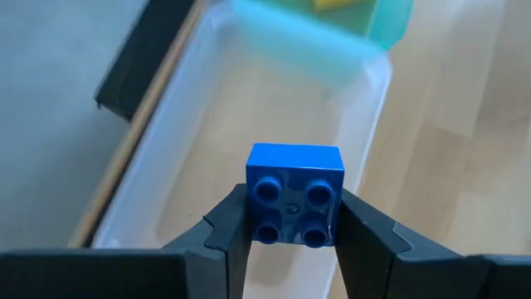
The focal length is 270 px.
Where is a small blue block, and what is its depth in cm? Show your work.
Pixel: (294, 193)
Edge pixels: (290, 244), (296, 144)
Size in pixels = √((296 − 290)² + (244 − 144)²) = 100 px
Physical size ≈ 3.6 cm
Distance = focal length × physical size ÷ size in pixels = 270 × 3.6 ÷ 100 = 9.7 cm
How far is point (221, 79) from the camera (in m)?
0.242
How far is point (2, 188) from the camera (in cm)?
95.4
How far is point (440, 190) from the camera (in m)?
0.235
